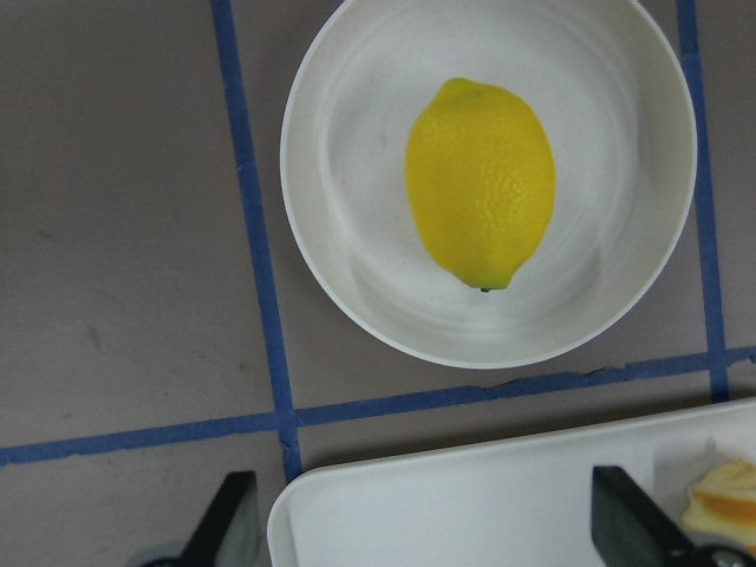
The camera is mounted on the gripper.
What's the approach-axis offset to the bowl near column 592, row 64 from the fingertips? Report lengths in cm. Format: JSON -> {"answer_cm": 13.2}
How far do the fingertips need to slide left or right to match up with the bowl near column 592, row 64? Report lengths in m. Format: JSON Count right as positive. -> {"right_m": 0.094}
